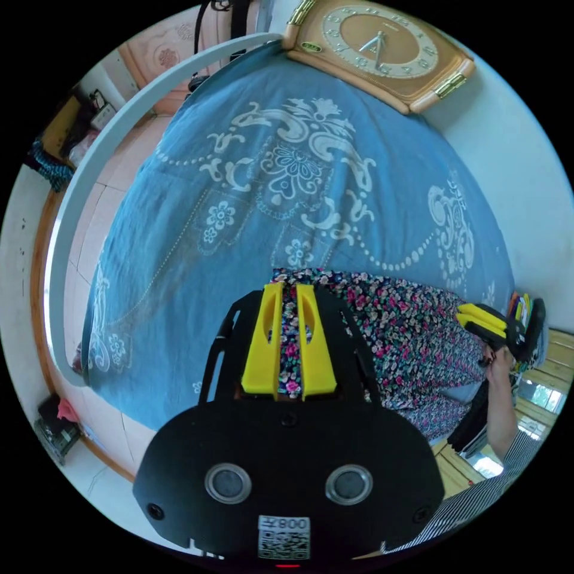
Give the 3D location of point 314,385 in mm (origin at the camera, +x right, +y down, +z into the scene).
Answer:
(10, 38, 64)

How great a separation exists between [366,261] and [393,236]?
2.39 inches

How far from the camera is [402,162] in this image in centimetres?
19.3

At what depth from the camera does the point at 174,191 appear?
0.513 ft

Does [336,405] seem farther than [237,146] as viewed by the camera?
No

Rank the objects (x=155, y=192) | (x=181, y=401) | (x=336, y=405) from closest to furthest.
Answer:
1. (x=336, y=405)
2. (x=155, y=192)
3. (x=181, y=401)

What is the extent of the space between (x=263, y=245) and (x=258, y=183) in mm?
78

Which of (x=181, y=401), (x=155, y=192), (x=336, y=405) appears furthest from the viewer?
(x=181, y=401)

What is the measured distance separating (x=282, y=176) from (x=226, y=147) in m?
0.088

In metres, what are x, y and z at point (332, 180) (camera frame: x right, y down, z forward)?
(0.054, -0.145, 0.186)

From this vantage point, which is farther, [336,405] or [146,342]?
[146,342]

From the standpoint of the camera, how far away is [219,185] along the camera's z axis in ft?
0.551

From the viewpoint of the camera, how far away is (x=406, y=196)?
200mm

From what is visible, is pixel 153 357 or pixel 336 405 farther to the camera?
pixel 153 357

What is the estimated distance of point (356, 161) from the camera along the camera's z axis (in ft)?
0.610

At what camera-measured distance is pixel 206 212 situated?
170 mm

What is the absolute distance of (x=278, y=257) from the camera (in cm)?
18.8

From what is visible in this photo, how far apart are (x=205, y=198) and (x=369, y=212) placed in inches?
8.16

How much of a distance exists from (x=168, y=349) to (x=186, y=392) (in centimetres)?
6.7

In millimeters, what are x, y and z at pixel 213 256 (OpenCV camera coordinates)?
(-86, -41, 177)

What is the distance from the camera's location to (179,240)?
0.167 meters

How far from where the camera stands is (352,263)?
0.196m

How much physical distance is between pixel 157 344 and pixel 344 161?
348 millimetres
